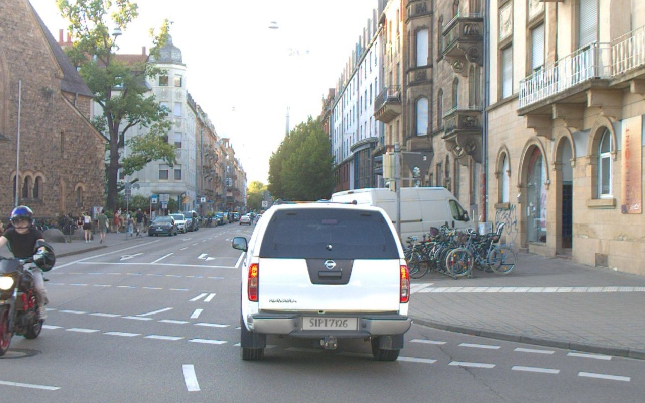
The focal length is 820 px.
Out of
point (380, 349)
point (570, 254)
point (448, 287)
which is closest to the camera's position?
point (380, 349)

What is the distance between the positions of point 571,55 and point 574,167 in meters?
3.68

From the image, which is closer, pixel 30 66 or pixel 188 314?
pixel 188 314

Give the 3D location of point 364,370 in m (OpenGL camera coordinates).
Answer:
(0.46, -1.75, -8.86)

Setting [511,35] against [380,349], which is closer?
[380,349]

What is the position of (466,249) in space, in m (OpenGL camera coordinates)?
(3.74, -1.18, -21.28)

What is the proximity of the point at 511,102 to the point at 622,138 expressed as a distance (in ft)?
32.1

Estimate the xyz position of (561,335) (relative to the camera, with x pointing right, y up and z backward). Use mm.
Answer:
(3225, -1726, -11096)

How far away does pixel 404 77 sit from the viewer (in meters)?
52.3

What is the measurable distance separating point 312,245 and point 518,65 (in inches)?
900

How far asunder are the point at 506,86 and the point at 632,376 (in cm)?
2398

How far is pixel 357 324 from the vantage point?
8.37 m

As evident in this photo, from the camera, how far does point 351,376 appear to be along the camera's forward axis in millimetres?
8349

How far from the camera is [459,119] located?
113 feet

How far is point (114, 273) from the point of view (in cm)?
2353

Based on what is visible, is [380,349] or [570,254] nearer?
[380,349]

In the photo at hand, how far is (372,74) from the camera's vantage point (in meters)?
70.4

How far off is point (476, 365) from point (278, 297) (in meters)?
2.48

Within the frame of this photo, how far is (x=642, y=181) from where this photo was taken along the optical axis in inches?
773

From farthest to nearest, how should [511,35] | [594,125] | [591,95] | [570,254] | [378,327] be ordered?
[511,35]
[570,254]
[594,125]
[591,95]
[378,327]

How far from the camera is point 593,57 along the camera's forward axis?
66.7 ft

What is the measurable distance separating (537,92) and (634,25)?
6.29 meters

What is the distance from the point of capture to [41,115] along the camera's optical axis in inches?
2165
